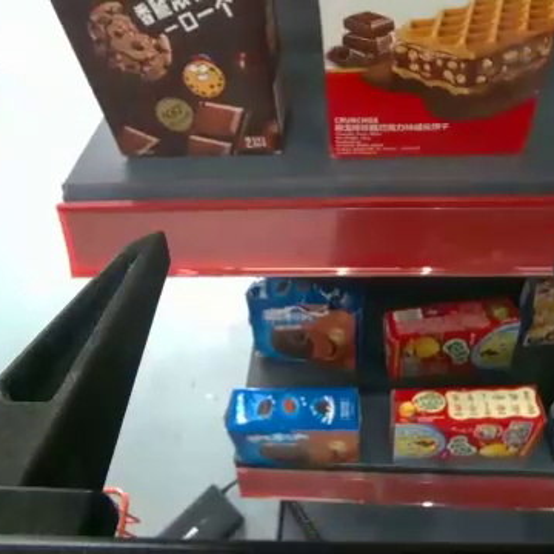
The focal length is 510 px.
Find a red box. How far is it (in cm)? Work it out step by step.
Location: (456, 423)
Endpoints: (394, 424), (544, 420)
Size in pixels = √((544 - 394)² + (424 - 420)²) = 150 px
Physical size ≈ 14.6 cm
Distance = focal length × physical size / size in pixels = 510 × 14.6 / 150 = 49.6 cm
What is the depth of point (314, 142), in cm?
25.7
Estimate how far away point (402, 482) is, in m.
0.549
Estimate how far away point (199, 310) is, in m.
1.368
